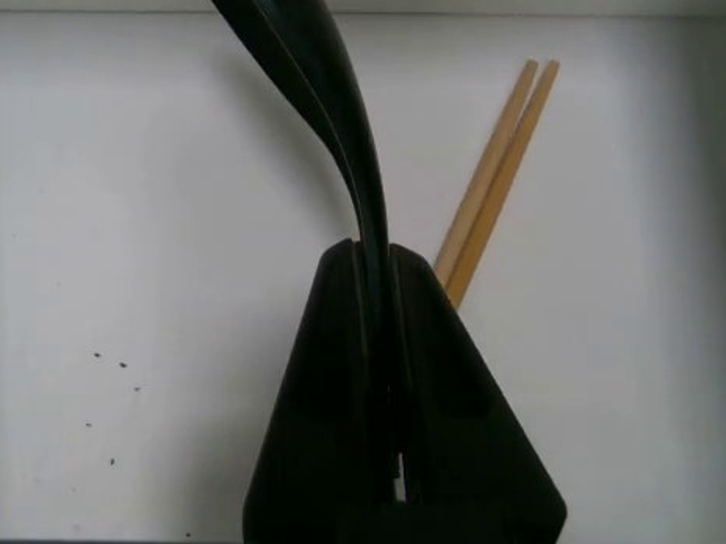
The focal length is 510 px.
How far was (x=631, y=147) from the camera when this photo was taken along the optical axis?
18.3cm

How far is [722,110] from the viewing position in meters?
0.194

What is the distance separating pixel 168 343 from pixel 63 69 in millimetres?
86

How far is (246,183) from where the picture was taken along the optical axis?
0.149m

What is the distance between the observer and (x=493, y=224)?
0.544 ft

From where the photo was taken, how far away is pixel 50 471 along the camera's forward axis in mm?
132

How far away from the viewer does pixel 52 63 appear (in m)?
0.142

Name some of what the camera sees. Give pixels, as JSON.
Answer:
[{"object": "black utensil", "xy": [313, 88]}]

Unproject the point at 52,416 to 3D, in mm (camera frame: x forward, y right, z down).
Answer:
(134, -85, 40)

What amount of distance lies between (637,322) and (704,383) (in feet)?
0.101

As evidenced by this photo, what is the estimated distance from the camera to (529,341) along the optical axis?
0.532ft

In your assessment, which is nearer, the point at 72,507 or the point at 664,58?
the point at 72,507

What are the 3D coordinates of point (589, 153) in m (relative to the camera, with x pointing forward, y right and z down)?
(0.178, 0.077, -0.041)

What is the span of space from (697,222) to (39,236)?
213mm

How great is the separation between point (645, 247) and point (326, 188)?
111 mm

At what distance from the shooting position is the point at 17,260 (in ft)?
0.449
